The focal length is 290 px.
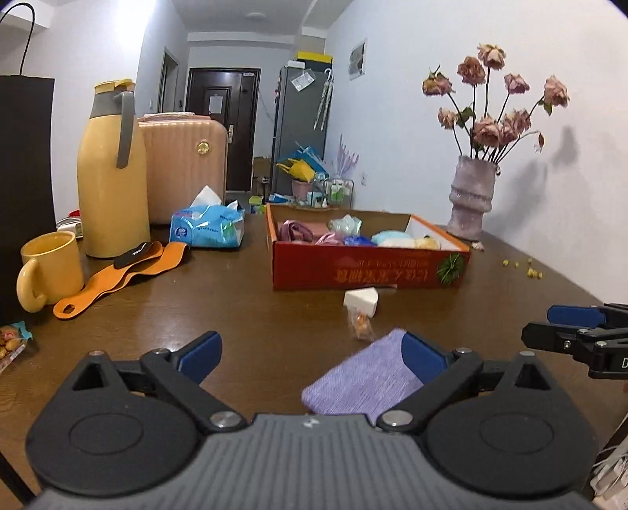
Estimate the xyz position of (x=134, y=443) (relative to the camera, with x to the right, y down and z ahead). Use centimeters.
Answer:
(-3.7, 3.7, 4.3)

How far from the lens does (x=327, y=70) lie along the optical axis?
274.4cm

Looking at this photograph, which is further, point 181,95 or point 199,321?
point 181,95

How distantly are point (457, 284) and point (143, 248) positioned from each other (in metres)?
0.545

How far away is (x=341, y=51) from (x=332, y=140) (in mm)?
1010

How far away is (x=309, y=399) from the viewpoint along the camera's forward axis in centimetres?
21.0

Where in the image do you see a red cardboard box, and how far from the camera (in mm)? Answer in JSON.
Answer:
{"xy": [368, 270], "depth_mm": 417}

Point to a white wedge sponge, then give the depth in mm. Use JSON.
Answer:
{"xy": [361, 300], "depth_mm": 369}

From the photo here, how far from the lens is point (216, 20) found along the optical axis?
9.618ft

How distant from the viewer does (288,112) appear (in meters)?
2.860

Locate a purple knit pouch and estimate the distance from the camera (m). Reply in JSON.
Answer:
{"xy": [361, 376], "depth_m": 0.224}

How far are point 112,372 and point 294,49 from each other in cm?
486.0

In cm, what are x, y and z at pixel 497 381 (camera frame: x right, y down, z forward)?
(6.1, 4.0, 7.7)

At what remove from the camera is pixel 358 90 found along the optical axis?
209.9 cm

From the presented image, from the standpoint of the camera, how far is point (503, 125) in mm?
587

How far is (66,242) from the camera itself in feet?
1.035

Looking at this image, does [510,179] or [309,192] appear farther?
[309,192]

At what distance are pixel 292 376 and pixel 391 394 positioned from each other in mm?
97

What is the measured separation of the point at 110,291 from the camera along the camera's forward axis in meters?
0.335

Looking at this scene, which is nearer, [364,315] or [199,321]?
[199,321]

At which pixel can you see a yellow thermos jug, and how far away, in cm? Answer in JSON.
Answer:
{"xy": [112, 176], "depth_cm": 38.0}

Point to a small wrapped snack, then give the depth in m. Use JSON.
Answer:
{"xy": [361, 325], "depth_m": 0.329}
